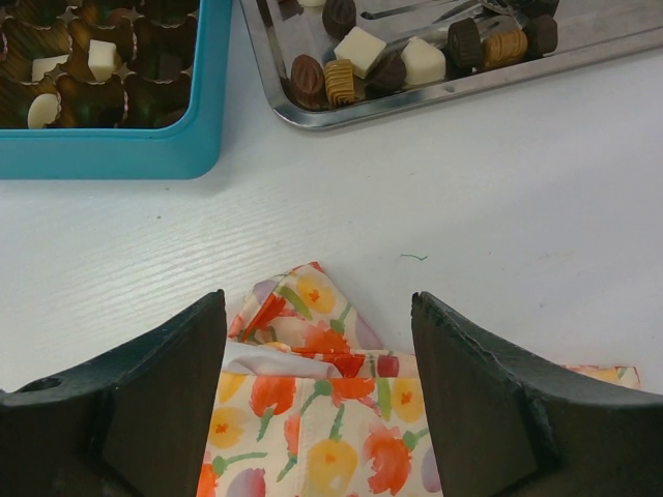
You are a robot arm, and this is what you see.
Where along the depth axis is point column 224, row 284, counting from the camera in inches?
11.2
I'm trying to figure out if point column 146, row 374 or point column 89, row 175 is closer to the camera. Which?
point column 146, row 374
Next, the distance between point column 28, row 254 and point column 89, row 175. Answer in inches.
2.6
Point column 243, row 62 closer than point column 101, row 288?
No.
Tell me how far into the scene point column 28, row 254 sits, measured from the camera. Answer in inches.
11.4
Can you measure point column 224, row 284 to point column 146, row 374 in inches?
8.1
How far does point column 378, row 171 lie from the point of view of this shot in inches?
12.1
